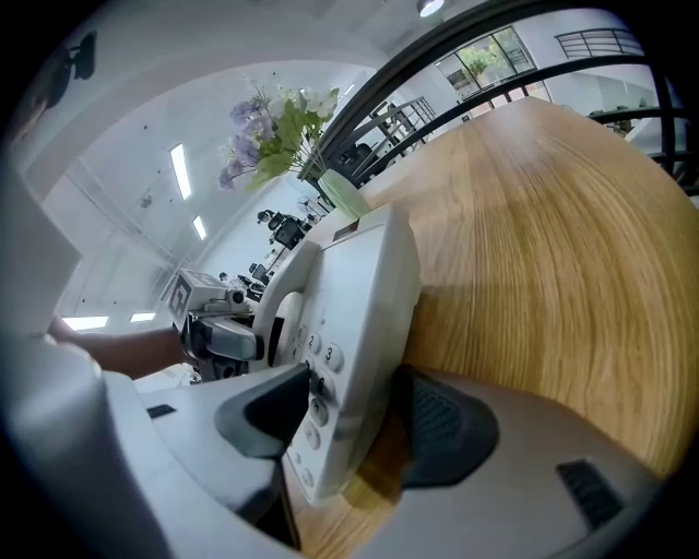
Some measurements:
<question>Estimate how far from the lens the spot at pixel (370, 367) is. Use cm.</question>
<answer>7.5 cm</answer>
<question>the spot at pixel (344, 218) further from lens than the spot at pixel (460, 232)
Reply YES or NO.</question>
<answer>YES</answer>
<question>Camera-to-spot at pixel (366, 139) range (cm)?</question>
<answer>180.1 cm</answer>
